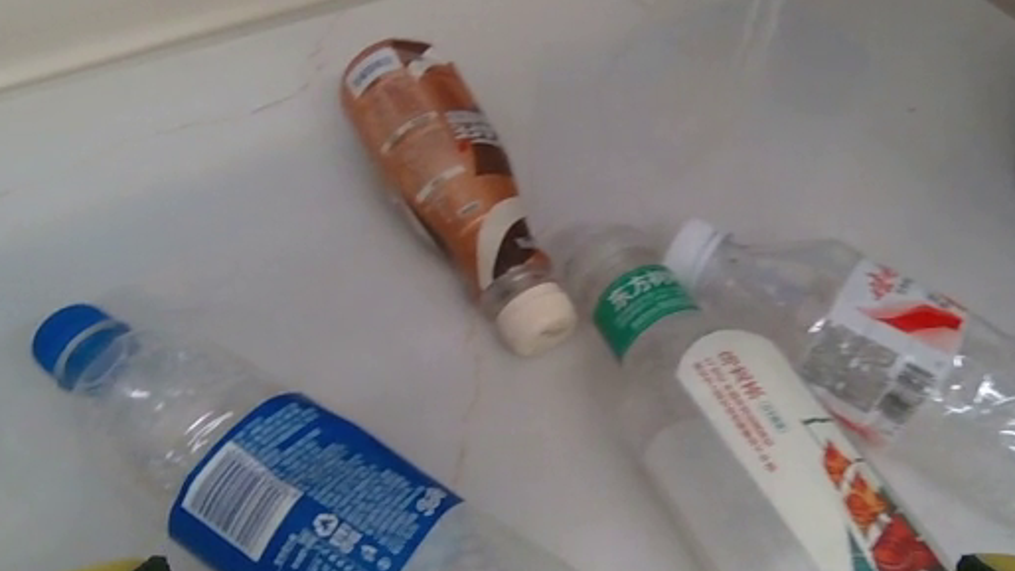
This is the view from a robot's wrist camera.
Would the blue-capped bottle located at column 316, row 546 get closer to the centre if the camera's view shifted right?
no
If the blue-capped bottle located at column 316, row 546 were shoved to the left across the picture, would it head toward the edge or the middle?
the edge
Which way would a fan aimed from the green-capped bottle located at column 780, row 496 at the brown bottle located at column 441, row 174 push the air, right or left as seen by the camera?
left
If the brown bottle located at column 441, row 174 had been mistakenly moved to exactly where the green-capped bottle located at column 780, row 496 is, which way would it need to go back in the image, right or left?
left
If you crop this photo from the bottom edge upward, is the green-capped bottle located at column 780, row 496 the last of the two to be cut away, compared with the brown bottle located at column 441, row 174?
no
